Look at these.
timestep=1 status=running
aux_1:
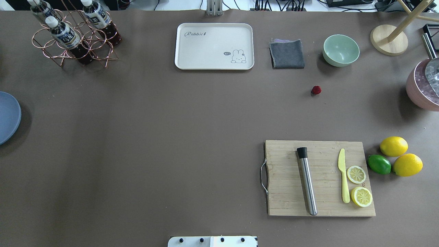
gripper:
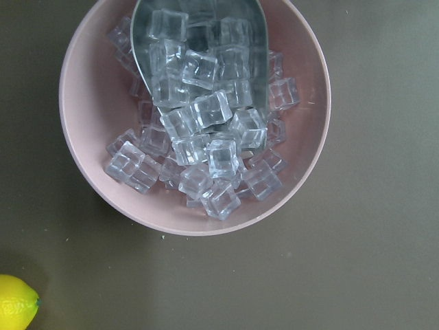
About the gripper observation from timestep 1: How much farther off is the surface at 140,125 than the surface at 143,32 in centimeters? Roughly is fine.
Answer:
7 centimetres
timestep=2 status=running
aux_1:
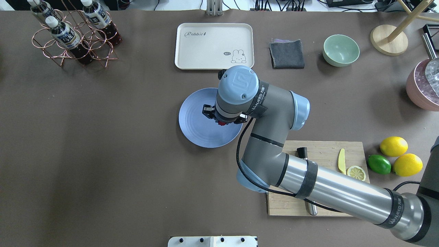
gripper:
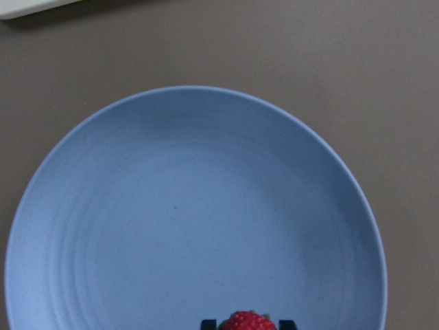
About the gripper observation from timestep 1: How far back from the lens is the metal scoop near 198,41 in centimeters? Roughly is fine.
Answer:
24 centimetres
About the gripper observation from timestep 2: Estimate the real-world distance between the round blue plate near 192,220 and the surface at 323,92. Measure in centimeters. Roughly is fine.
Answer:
12 centimetres
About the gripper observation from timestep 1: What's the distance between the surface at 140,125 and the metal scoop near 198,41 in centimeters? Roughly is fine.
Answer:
10 centimetres
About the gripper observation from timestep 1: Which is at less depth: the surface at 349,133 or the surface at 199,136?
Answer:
the surface at 199,136
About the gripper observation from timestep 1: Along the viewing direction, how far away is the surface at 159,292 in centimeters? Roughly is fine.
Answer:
34 centimetres
